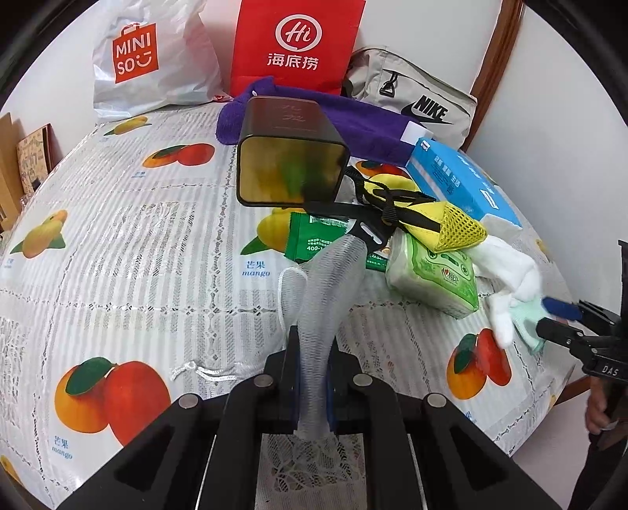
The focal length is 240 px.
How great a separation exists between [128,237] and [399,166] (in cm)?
32.5

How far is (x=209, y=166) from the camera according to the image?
0.679 ft

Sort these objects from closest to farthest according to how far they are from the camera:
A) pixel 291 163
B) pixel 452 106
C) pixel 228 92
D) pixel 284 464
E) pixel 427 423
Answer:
pixel 427 423, pixel 284 464, pixel 291 163, pixel 228 92, pixel 452 106

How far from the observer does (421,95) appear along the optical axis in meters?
0.370

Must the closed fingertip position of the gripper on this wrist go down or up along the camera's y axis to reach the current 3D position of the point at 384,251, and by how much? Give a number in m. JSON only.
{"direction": "up", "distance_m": 0.050}

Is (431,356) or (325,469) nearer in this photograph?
(325,469)

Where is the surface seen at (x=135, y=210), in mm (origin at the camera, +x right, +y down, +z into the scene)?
(-144, -51, 156)

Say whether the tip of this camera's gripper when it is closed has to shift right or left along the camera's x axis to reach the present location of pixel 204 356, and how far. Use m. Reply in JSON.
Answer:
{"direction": "left", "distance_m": 0.054}

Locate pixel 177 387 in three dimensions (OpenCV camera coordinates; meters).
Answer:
(-0.065, 0.057, 0.097)

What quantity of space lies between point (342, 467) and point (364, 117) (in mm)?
514

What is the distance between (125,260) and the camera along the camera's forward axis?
5.06 inches

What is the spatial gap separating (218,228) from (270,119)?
0.304 ft

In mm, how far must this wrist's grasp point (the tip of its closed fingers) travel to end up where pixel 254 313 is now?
33

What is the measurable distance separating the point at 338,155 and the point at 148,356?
0.177 m

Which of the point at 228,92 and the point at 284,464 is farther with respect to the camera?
the point at 228,92

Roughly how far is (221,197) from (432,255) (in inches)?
6.59

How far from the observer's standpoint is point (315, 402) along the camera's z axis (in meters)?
0.090

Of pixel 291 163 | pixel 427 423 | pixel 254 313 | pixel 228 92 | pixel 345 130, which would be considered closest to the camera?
pixel 427 423

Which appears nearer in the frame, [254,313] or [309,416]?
[309,416]

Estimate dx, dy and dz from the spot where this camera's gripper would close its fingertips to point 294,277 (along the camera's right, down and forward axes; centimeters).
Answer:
(-0.9, -3.2, 1.1)

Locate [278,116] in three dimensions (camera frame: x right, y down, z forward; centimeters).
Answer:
(-2.5, -12.4, 16.2)

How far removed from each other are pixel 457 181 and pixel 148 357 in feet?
0.965

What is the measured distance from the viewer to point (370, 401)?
0.209 ft

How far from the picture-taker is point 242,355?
115mm

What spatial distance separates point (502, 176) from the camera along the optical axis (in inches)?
20.57

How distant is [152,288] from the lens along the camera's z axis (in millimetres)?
123

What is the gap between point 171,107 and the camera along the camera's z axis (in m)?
0.302
